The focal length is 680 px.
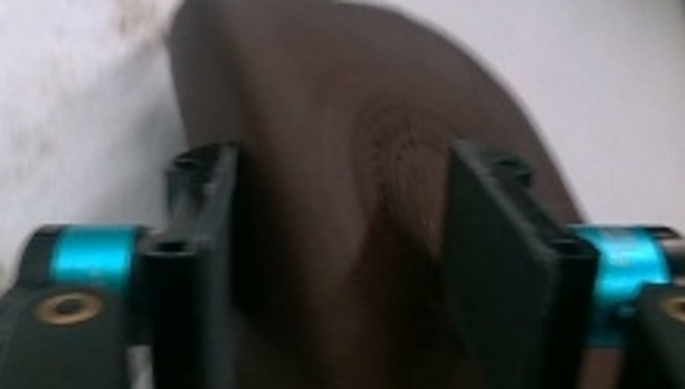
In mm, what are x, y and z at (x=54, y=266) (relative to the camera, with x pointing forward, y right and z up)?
(75, -33, -8)

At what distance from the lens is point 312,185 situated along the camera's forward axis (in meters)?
0.100

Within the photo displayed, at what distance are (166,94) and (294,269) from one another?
6.1 cm

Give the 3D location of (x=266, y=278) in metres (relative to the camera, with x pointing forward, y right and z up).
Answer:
(0.095, -0.011, -0.012)

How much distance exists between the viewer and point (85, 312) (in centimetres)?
6.5

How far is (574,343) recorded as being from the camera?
0.077m

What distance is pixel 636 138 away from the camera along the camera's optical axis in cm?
24.7

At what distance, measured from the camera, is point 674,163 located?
0.253 meters

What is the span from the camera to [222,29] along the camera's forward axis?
4.55 inches

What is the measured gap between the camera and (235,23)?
0.116 metres

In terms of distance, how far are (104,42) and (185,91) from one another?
27 millimetres

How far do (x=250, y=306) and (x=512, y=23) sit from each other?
17.6 cm

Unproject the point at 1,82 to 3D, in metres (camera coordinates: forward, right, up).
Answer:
(0.117, -0.062, 0.020)

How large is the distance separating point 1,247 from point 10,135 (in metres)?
0.022

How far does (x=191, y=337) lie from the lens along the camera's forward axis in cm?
7.3

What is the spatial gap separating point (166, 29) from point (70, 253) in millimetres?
82

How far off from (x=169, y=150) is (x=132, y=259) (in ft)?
0.185

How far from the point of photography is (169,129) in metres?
0.133
